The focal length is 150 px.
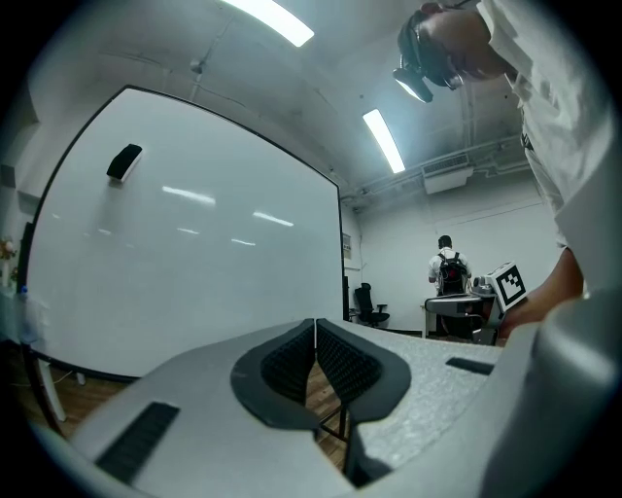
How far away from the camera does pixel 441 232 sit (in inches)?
100.28

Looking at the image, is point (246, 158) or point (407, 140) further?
point (407, 140)

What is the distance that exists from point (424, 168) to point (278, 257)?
10.444 ft

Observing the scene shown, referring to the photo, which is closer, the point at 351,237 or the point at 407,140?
the point at 407,140

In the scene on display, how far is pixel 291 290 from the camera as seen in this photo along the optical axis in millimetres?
535

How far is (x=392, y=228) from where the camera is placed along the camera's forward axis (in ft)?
11.017

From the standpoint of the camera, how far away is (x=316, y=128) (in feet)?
6.501

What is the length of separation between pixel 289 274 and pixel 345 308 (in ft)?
1.343

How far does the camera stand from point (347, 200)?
354.5cm

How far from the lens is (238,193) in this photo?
451mm

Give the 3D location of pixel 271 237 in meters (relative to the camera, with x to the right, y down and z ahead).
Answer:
(-0.149, -0.037, 0.519)

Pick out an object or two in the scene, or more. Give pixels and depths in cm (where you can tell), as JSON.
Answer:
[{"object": "black eraser", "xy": [122, 162]}, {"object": "backpack", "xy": [447, 267]}, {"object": "whiteboard", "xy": [195, 234], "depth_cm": 34.2}]

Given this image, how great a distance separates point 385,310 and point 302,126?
402.7 cm

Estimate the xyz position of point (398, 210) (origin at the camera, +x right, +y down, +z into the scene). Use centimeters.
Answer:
(213.0, -92.8, 329.6)

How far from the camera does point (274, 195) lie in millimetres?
560

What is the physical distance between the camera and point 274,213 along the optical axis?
54.6 cm

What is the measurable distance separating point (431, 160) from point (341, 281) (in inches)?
110.99

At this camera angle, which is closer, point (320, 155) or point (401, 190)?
point (320, 155)
